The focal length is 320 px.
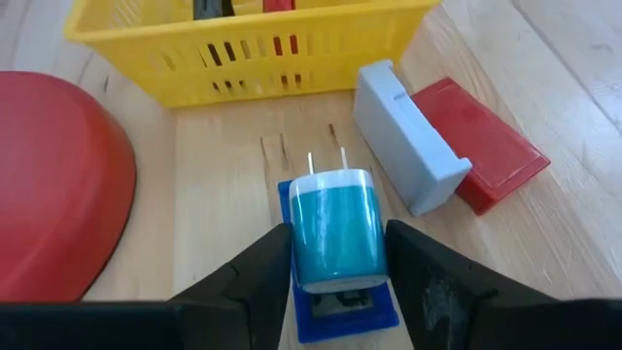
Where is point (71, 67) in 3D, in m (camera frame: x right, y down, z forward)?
(-0.156, -0.071, 0.200)

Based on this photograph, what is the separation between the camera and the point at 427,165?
11.3 cm

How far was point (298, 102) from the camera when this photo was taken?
17.5 cm

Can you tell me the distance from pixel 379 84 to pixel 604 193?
0.113 meters

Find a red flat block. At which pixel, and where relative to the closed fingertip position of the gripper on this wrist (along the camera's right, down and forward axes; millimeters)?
(486, 144), offset (65, -34, 27)

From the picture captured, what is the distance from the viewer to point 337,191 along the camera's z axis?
10.0 centimetres

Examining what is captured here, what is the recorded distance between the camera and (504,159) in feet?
0.434

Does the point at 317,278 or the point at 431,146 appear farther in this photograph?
the point at 431,146

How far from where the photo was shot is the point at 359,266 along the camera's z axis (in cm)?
9.1

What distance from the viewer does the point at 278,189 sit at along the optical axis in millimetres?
138

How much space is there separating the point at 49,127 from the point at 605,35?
1.004ft

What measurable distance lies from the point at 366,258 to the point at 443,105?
92 mm

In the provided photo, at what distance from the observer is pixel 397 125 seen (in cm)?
12.3

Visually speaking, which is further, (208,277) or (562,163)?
(562,163)

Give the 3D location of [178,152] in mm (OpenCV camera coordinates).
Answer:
(-70, -14, 164)

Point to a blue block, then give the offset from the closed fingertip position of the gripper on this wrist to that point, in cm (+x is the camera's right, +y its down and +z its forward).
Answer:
[342,309], offset (0.0, 2.6, -0.2)

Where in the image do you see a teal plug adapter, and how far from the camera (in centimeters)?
[334, 228], 9.6 centimeters

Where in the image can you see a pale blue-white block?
(406, 148)

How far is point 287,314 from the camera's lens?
4.86 inches

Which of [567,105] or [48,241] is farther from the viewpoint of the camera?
[567,105]

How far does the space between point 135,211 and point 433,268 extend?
0.135m
